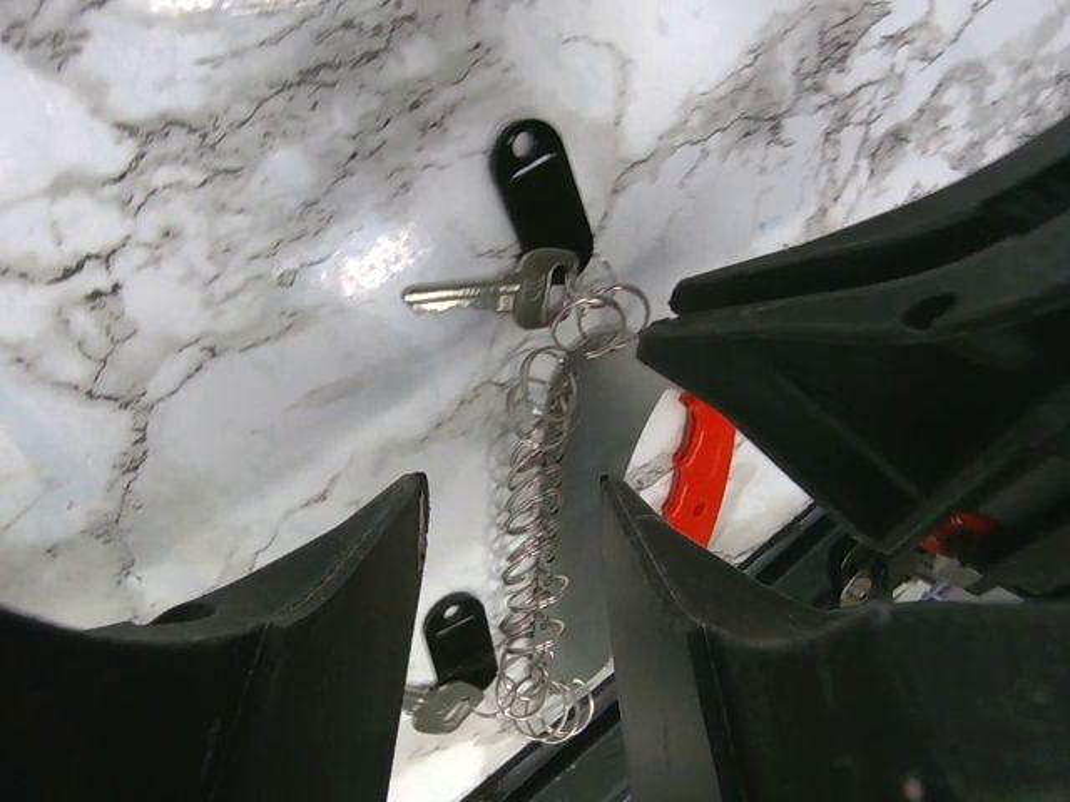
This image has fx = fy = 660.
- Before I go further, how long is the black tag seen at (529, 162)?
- roughly 3.5 cm
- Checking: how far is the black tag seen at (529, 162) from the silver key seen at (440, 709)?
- roughly 18.6 cm
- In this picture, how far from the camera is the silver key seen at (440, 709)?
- roughly 23.3 cm
